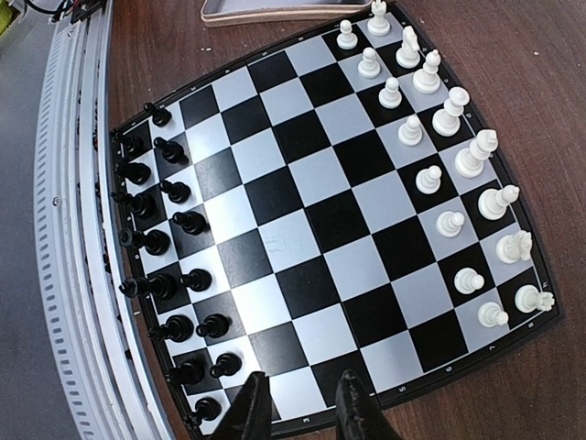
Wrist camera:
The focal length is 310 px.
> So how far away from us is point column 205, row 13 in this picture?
25.5 centimetres
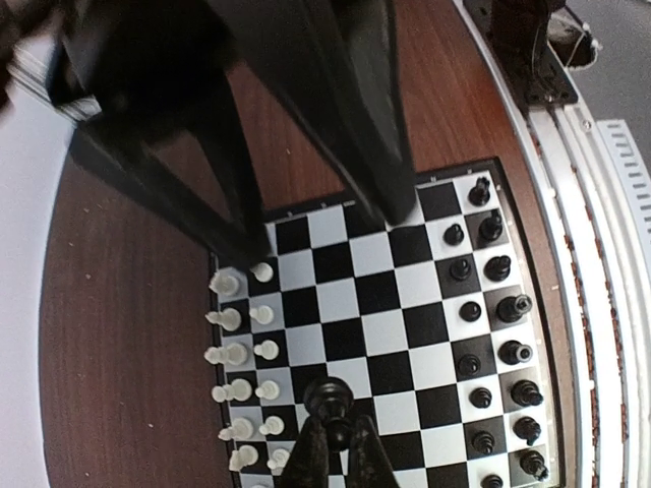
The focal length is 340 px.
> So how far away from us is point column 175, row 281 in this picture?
34.1 centimetres
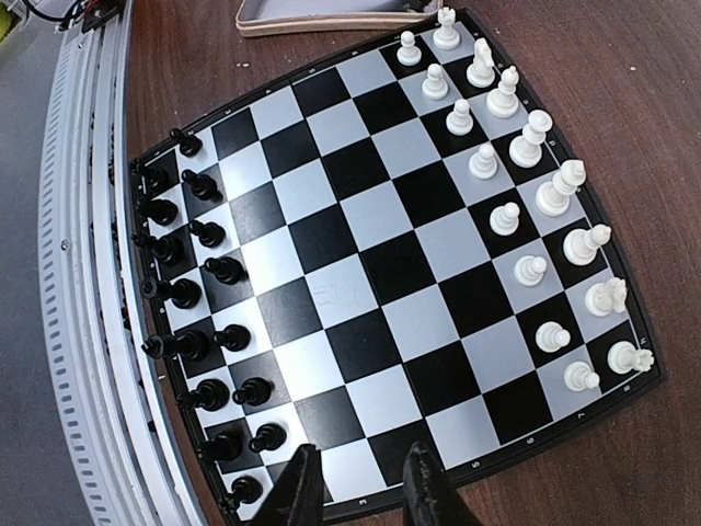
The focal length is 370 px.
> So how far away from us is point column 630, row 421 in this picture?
16.9 centimetres
